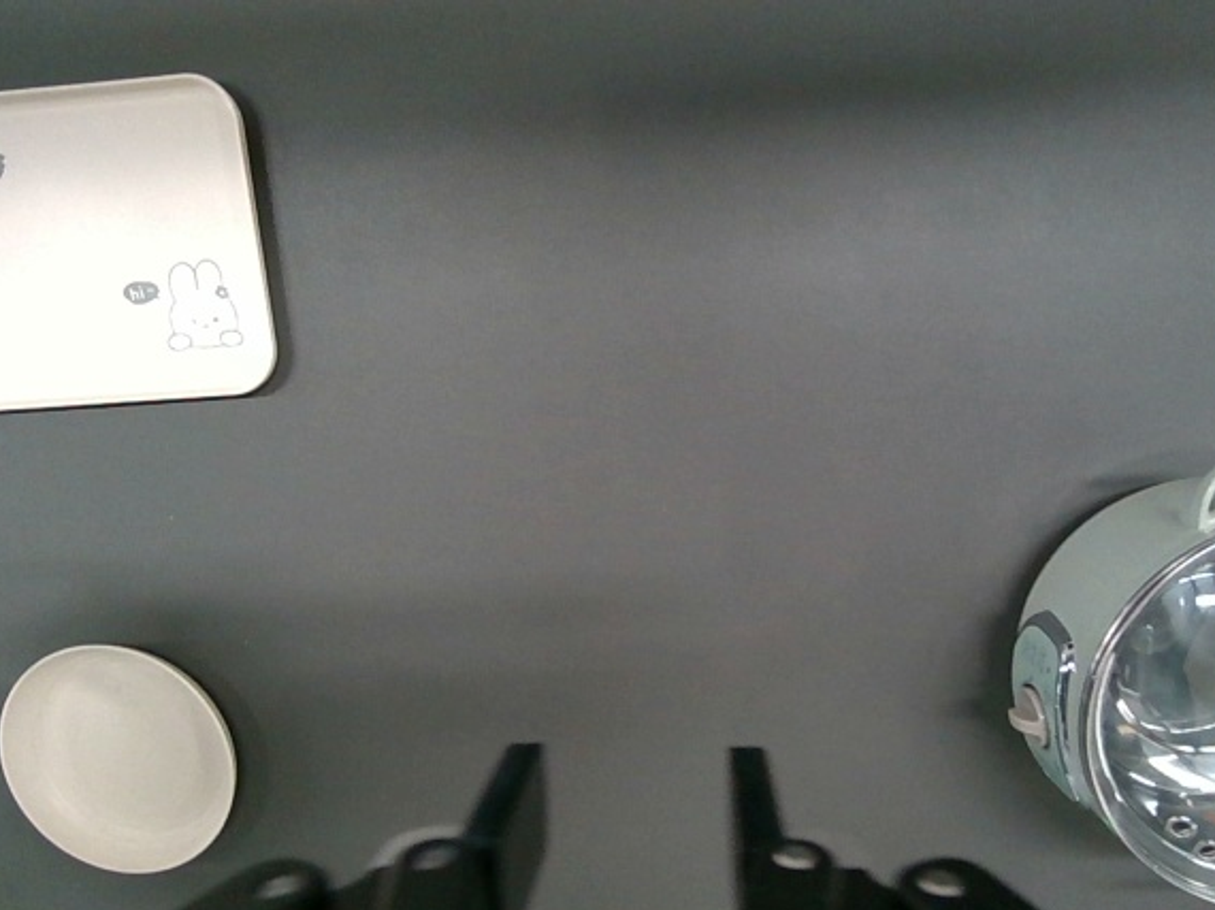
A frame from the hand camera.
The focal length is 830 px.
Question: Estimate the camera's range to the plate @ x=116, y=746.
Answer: In this image, the depth of the plate @ x=116, y=746 is roughly 68 cm.

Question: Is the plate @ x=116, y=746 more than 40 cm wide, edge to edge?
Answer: No.

